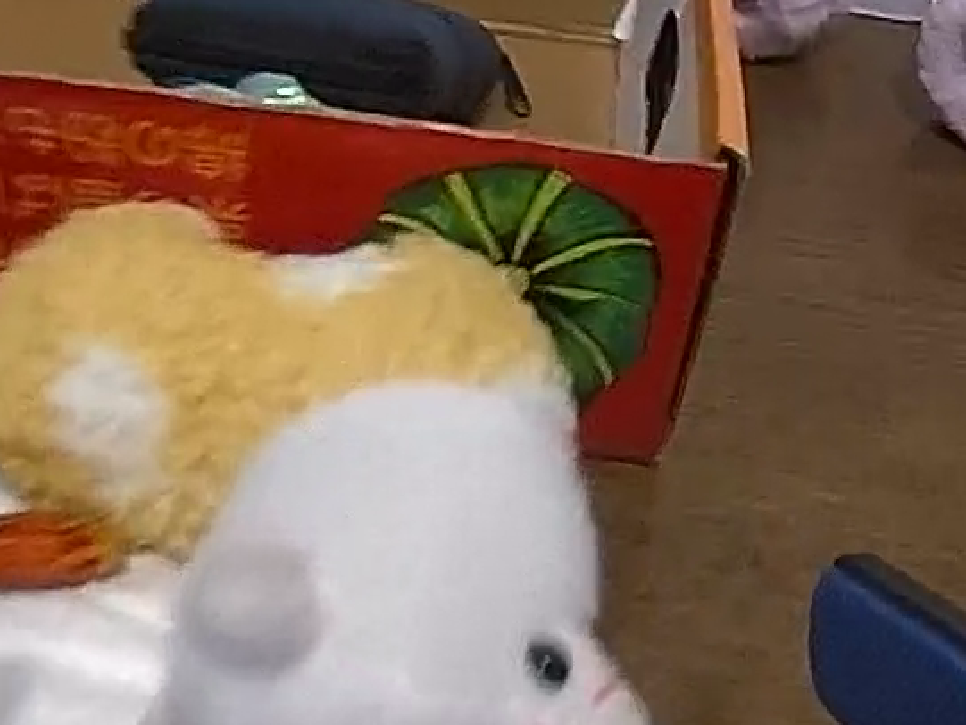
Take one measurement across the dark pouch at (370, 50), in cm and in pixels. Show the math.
Real size ≈ 9.4 cm
Edges: (127, 22), (515, 68)
Apparent size = sqrt((515 - 127)^2 + (68 - 22)^2) = 391 px
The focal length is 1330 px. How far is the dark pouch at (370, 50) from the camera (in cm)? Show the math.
Distance from the camera = focal length * real size / apparent size = 1330 * 9.4 / 391 = 32.0 cm
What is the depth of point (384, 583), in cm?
15.2
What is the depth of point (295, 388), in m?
0.198
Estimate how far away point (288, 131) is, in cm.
23.8
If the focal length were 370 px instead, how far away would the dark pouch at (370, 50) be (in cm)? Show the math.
Distance from the camera = focal length * real size / apparent size = 370 * 9.4 / 391 = 8.9 cm
